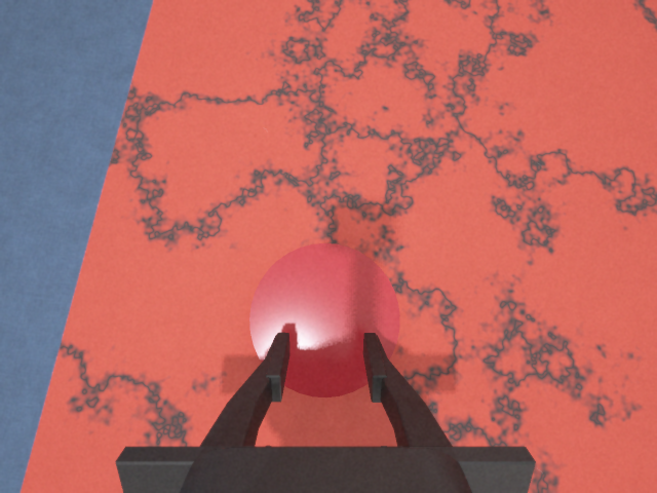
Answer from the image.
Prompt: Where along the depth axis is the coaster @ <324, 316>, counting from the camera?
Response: 18.3cm.

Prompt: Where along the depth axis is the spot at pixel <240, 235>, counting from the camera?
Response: 19.4cm.

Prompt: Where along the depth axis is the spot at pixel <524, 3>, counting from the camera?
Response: 23.2cm.

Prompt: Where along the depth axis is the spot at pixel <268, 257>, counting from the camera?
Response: 19.2cm.

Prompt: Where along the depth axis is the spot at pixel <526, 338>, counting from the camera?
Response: 18.8cm.

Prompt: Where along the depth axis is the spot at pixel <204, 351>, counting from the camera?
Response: 18.1cm.

